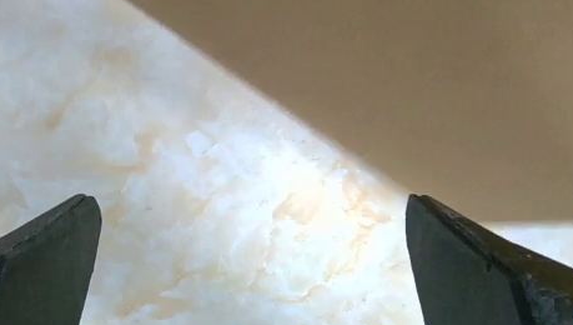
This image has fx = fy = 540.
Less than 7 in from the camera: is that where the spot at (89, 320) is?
No.

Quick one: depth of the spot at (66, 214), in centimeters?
12.2 cm.

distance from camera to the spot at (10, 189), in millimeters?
335 mm.

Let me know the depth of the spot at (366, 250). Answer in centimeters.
37.7 cm.

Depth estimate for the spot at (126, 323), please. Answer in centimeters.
35.9 cm.

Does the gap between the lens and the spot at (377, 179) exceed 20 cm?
Yes.

